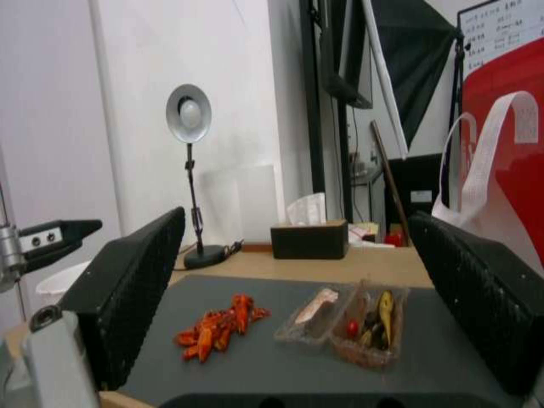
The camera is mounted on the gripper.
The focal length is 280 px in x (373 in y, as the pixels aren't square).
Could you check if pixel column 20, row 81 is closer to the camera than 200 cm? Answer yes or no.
Yes.
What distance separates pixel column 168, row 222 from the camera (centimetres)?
10.8 cm.
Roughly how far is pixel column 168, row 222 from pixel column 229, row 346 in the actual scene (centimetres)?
43.3 cm.
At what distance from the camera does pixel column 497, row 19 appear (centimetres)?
199.0 cm.
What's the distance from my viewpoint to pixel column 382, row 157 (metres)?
2.587 m.
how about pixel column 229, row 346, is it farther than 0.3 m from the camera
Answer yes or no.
Yes.
